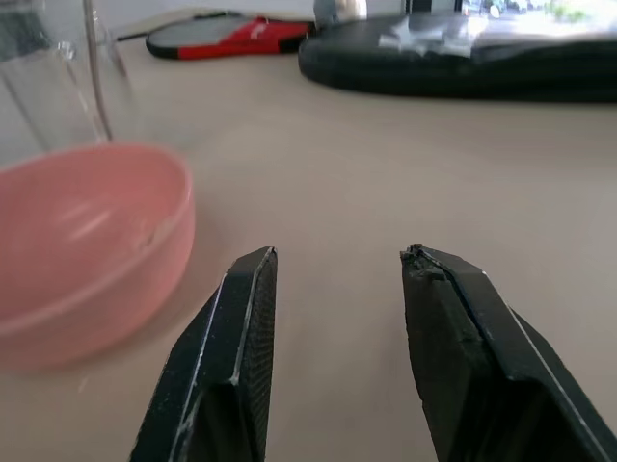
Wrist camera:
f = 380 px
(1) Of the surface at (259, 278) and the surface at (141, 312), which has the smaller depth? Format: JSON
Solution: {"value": "surface at (259, 278)"}
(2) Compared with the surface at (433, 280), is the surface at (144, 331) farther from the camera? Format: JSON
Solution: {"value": true}
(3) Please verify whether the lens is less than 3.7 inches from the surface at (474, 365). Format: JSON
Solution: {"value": true}
